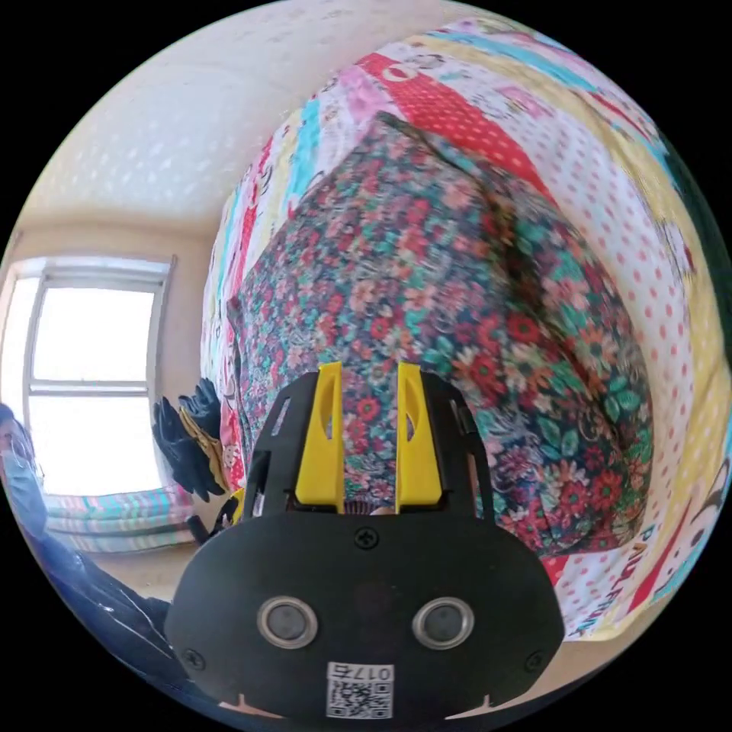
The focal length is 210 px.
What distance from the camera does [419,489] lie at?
0.06 m

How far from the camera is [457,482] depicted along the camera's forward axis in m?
0.06

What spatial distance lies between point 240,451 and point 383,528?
1.790 feet

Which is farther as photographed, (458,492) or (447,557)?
(458,492)

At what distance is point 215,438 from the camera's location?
21.92 inches

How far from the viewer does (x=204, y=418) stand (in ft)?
1.78

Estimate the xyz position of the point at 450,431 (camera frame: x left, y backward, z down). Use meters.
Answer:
(-0.032, -0.078, 0.023)

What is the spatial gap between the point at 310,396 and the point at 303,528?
0.06 m

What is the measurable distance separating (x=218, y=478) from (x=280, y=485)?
736mm

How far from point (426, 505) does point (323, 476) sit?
3.5 cm

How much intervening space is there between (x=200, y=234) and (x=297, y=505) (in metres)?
1.76

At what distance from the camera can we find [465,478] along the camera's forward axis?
0.208ft

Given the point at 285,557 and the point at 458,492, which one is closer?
the point at 285,557

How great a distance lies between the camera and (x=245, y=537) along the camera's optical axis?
0.136ft

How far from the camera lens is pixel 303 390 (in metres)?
0.10

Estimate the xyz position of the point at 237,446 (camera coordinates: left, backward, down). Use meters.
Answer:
(0.334, -0.469, 0.185)

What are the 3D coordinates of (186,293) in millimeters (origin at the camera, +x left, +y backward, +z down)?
(1191, -1040, -529)

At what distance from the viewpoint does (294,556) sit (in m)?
0.04

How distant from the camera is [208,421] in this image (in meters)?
0.55
